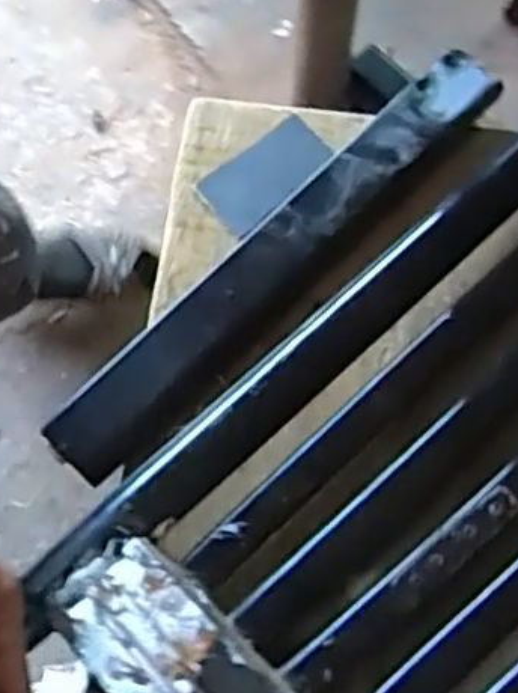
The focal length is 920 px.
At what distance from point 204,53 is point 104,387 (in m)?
0.818

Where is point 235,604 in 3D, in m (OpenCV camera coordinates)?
(-0.015, 0.159, 0.580)

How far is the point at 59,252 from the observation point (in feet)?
3.700

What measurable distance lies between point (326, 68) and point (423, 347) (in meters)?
0.575

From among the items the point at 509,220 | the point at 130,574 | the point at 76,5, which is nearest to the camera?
the point at 130,574

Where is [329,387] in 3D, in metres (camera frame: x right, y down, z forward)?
(0.046, 0.027, 0.615)

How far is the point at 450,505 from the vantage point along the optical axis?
1.995 ft

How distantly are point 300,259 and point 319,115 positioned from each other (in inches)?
5.68

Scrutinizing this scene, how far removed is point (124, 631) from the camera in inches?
20.75

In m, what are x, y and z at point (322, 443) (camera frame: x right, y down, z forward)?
(0.040, 0.061, 0.590)

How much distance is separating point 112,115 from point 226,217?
0.681 metres

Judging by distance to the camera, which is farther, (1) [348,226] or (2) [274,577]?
(1) [348,226]

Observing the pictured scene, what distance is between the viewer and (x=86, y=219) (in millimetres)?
1226

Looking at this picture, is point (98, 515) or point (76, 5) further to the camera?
point (76, 5)

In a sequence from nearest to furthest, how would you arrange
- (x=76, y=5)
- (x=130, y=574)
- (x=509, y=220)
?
(x=130, y=574) < (x=509, y=220) < (x=76, y=5)

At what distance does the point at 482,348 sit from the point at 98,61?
0.933m

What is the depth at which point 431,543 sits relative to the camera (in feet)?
1.898

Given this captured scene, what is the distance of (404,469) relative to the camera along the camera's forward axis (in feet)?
1.994

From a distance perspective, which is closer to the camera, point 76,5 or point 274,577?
point 274,577

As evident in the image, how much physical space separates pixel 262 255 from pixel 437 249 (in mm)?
121

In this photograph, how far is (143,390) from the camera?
0.617 metres

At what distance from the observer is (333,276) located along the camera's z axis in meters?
0.639

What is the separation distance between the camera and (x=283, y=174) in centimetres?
69.1
